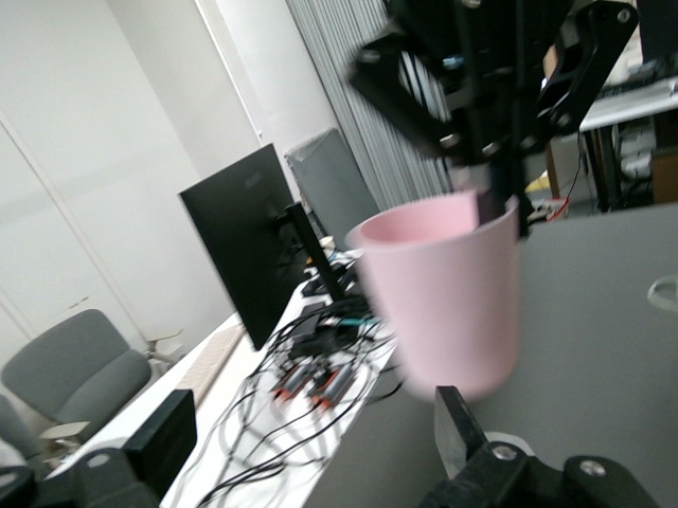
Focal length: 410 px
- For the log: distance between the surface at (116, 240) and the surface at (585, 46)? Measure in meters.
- 2.344 m
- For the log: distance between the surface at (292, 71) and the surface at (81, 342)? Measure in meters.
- 1.748 m
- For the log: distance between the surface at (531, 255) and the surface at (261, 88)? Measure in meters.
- 1.676 m
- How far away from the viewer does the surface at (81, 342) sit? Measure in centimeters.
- 173.1 cm
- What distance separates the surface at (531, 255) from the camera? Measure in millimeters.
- 982 mm
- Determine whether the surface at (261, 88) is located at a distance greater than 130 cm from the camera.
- yes
